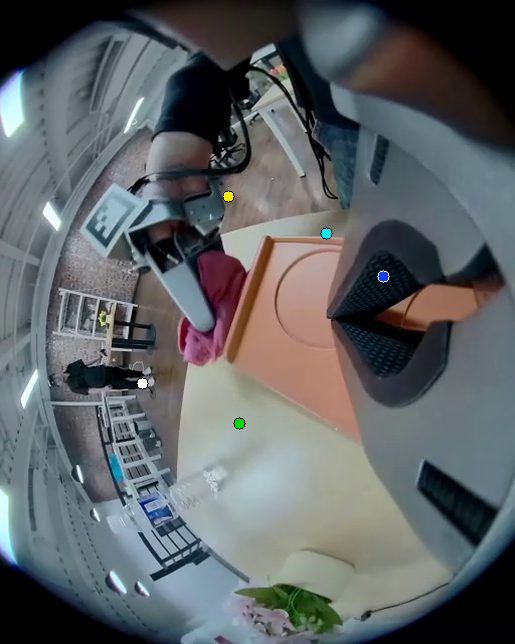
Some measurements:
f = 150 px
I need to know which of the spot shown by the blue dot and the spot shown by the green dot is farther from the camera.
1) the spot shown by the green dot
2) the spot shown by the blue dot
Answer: 1
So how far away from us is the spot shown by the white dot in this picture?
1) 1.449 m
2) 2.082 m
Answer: 2
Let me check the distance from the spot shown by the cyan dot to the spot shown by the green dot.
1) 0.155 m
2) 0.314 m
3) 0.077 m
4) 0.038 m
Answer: 2
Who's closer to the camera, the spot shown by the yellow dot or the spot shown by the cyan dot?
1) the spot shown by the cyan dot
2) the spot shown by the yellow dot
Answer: 1
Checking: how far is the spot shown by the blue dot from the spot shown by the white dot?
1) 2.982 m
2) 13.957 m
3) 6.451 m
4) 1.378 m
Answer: 1
